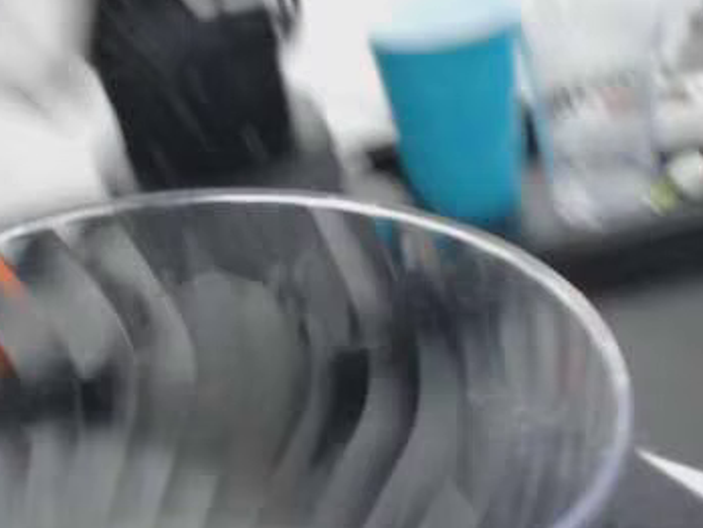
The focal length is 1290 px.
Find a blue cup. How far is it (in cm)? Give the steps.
Pixel: (447, 49)
Endpoints: (387, 101), (517, 99)
Size in the image = sqrt((517 - 387)^2 + (101 - 99)^2) = 130 px
True size: about 6.9 cm
Depth = focal length * true size / size in the image = 1290 * 6.9 / 130 = 68.5 cm
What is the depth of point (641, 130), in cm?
67.3
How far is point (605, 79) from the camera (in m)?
0.662
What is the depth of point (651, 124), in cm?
67.5
